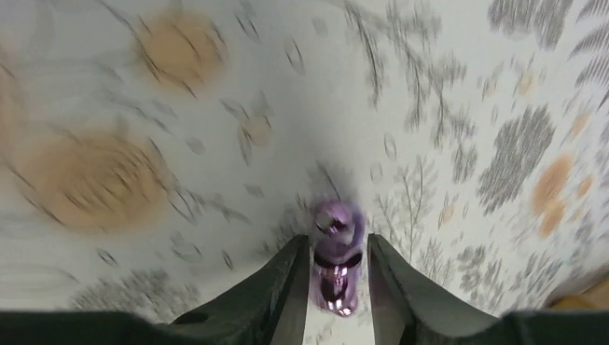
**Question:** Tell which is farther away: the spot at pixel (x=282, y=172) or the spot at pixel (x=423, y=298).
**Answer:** the spot at pixel (x=282, y=172)

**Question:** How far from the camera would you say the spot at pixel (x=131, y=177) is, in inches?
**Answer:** 4.3 inches

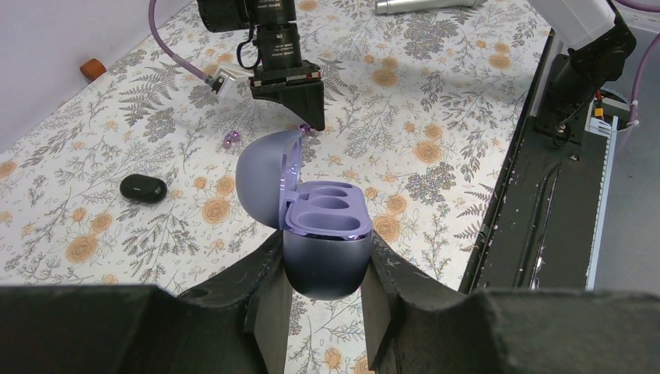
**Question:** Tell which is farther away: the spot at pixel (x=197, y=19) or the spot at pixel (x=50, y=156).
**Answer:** the spot at pixel (x=197, y=19)

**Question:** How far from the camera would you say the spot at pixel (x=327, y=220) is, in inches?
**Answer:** 4.0 inches

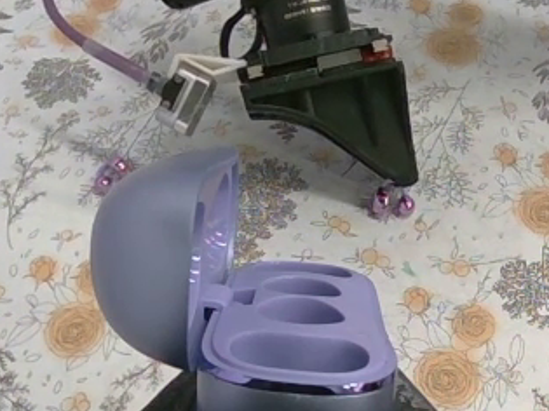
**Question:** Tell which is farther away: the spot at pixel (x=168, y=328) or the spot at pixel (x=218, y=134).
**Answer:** the spot at pixel (x=218, y=134)

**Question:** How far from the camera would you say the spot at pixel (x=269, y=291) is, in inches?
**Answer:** 4.8 inches

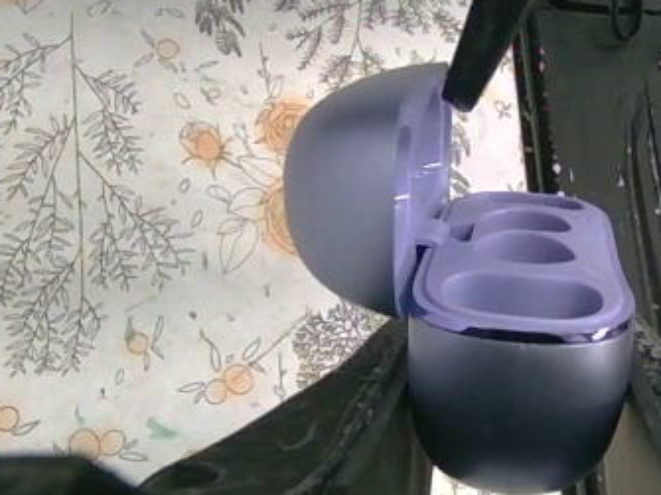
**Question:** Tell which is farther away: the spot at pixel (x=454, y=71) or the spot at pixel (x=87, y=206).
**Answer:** the spot at pixel (x=87, y=206)

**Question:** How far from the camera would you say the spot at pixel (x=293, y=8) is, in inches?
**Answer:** 16.5 inches

